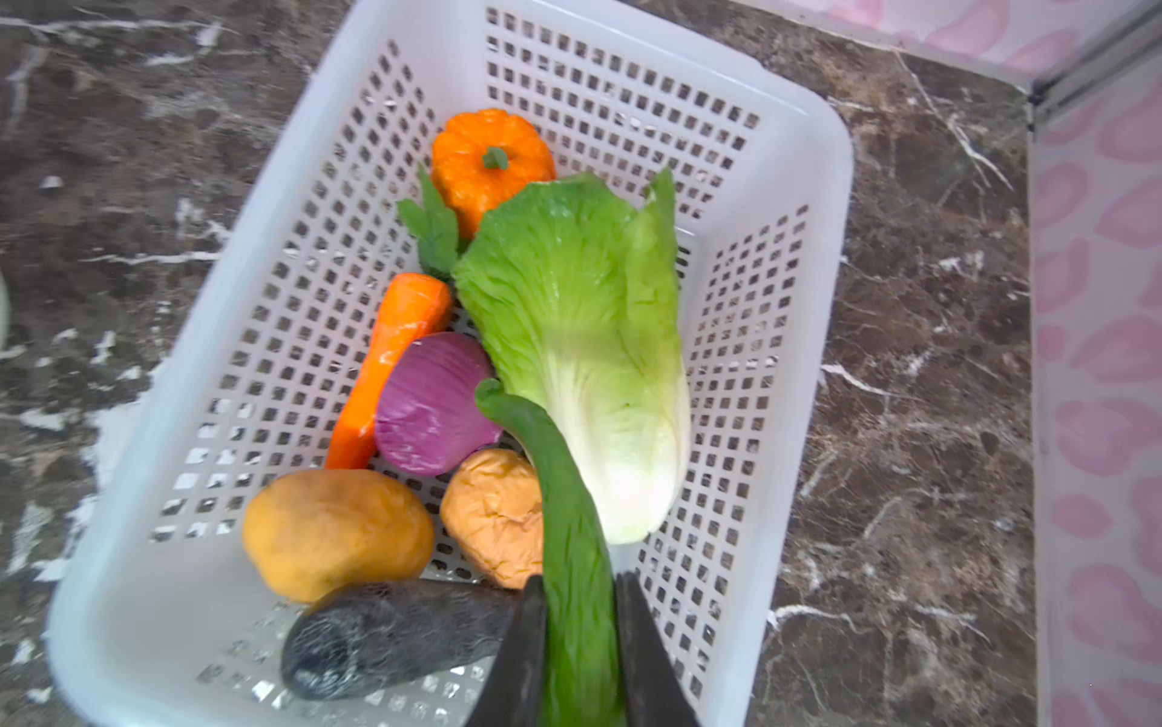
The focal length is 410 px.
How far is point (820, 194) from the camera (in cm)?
21.7
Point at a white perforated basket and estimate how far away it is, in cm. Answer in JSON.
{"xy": [167, 622], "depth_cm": 16.7}
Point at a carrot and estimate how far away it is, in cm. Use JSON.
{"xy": [417, 298], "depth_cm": 24.3}
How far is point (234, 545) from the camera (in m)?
0.20
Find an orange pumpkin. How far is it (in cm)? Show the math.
Position in the image: (490, 152)
Endpoints: (440, 193), (533, 127)
Span in pixels = √((533 − 440)² + (193 − 127)²) = 114 px
Actual span ≈ 6.9 cm
Depth = focal length × actual span ÷ span in pixels = 410 × 6.9 ÷ 114 = 24.8 cm
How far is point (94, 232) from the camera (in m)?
0.27
